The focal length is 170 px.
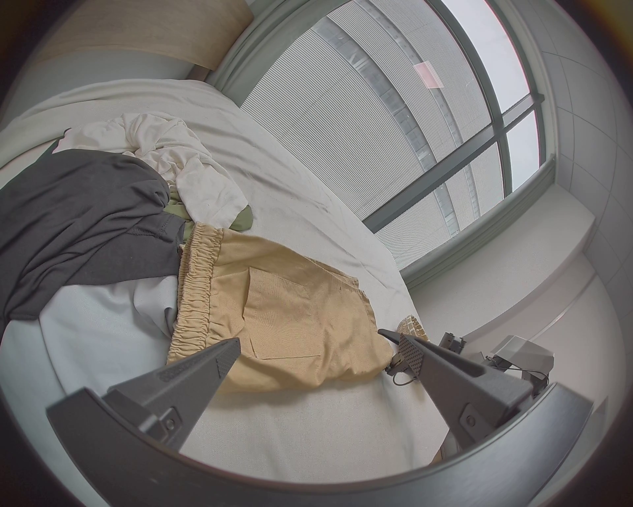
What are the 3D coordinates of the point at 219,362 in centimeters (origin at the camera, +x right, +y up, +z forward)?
(-4.7, -5.3, 6.8)

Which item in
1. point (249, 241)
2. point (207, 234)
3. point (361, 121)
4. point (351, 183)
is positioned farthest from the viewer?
point (351, 183)

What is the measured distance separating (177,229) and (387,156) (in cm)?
136.9

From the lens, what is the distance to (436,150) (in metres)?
1.086

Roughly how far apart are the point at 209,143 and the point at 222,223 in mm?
278

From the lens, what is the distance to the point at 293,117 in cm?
89.1

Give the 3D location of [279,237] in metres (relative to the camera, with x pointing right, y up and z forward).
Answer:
(-0.079, 0.036, 0.368)

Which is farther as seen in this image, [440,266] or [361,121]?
[440,266]

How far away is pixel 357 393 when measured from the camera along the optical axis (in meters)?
0.269

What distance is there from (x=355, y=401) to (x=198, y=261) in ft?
1.135

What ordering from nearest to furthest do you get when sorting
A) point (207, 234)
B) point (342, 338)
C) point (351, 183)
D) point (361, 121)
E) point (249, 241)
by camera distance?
point (207, 234), point (249, 241), point (342, 338), point (361, 121), point (351, 183)

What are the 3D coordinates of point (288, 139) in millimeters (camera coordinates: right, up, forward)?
(-175, 745, 978)

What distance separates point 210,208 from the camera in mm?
232

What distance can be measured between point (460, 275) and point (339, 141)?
1.854m

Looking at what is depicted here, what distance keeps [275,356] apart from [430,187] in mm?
1520

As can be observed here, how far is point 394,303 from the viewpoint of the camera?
28.96 inches

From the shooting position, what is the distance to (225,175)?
1.013ft

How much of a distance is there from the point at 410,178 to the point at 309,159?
2.821 feet

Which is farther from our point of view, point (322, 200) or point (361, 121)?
point (361, 121)

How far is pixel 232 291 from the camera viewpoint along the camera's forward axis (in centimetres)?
18.3

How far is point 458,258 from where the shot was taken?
60.15 inches

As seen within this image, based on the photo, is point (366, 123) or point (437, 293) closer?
point (366, 123)

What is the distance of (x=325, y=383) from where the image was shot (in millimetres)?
239
